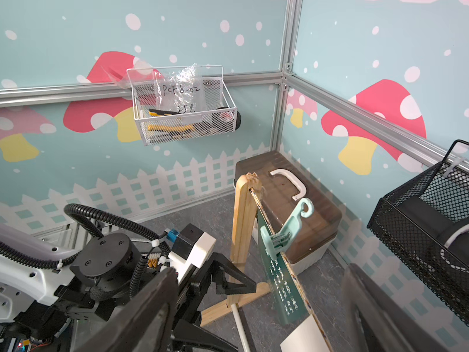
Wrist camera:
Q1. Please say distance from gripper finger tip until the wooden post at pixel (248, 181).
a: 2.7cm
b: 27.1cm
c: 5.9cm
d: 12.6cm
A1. d

